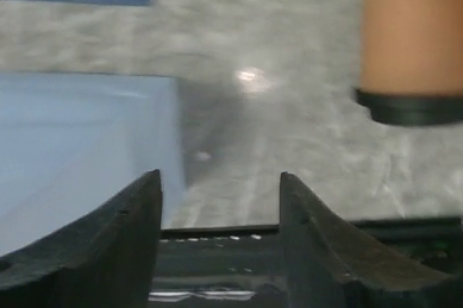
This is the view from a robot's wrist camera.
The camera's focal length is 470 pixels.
Q1. In a left-right flipped copy of this image, is the black lid to the left or right of the gripper? Return JSON.
A1. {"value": "left"}

Q2. Does the black lid fall inside the left half of the frame? Return JSON.
A2. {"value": "no"}

